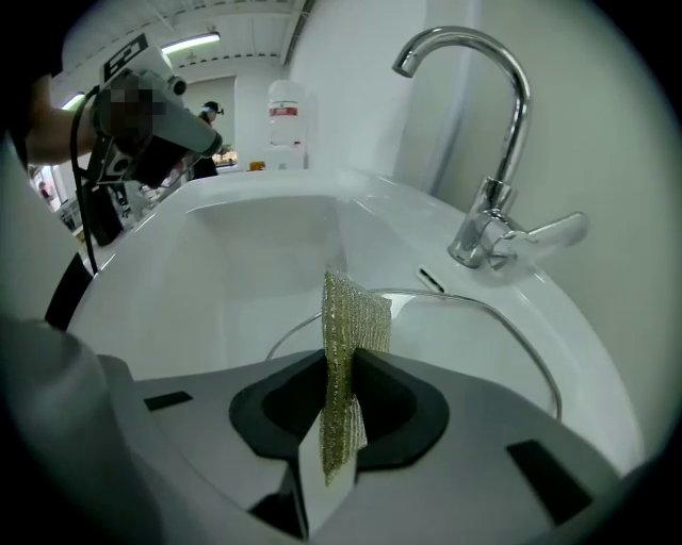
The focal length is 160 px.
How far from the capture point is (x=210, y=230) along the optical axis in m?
0.27

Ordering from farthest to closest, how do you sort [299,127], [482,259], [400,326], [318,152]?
[299,127] → [318,152] → [400,326] → [482,259]

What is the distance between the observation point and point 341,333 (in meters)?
0.10

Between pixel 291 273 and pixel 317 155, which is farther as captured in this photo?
pixel 317 155

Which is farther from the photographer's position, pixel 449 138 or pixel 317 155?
pixel 317 155

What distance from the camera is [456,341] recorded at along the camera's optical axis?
5.89 inches

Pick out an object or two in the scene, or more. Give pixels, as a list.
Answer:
- gold-green mesh scrub cloth [350,329]

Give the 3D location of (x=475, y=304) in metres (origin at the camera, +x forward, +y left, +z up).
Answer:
(0.134, -0.135, -0.035)

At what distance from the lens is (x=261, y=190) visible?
1.086 ft

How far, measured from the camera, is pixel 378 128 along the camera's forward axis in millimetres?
332

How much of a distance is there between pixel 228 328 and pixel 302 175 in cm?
44.9

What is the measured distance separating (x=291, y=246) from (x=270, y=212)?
3.46 inches

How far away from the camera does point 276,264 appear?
12.72 inches

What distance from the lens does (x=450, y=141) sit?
0.999 ft

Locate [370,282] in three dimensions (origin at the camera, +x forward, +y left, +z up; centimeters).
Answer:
(27.7, -4.8, -2.1)

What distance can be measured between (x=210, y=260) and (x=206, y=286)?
0.06 meters

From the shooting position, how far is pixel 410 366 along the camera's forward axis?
7.6 centimetres

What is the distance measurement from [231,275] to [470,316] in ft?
1.25
